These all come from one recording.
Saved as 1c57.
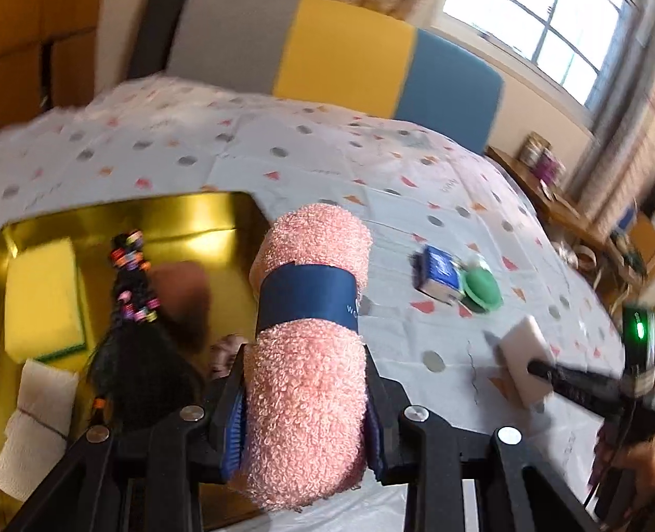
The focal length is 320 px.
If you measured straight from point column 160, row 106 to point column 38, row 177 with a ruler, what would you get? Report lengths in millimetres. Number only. 320
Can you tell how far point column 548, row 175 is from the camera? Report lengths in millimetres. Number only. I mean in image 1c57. 1170
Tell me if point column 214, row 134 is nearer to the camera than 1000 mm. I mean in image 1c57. Yes.
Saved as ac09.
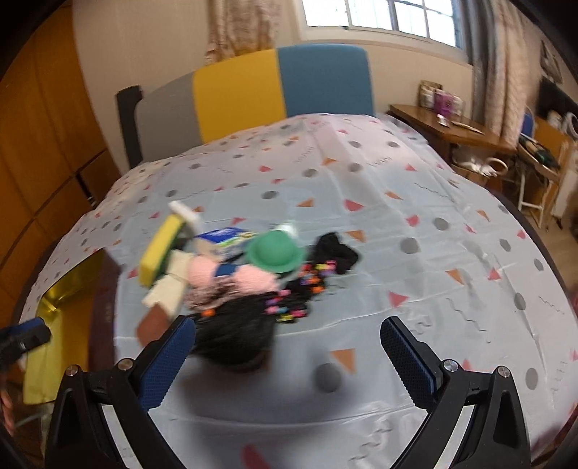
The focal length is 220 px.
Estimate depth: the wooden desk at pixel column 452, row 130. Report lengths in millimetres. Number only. 599
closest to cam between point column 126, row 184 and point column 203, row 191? point column 203, row 191
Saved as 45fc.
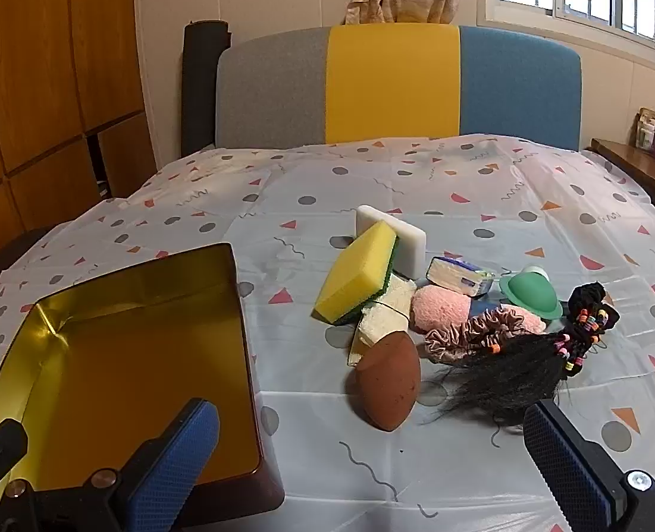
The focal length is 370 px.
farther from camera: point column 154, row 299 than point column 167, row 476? Yes.
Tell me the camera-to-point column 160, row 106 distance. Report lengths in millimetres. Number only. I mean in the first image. 545
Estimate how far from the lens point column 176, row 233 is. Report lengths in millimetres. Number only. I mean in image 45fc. 560
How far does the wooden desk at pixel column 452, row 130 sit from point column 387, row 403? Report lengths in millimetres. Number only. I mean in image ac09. 946
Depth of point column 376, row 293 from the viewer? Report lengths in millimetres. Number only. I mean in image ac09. 249
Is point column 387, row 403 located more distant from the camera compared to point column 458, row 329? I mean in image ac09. No.
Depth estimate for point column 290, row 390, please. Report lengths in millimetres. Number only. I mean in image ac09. 189
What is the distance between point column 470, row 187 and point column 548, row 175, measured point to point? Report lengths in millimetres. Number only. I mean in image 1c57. 911
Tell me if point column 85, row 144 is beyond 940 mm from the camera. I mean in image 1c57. No.
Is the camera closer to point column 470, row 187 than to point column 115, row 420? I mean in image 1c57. No.
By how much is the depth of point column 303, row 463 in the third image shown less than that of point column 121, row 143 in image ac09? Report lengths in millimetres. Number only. 859
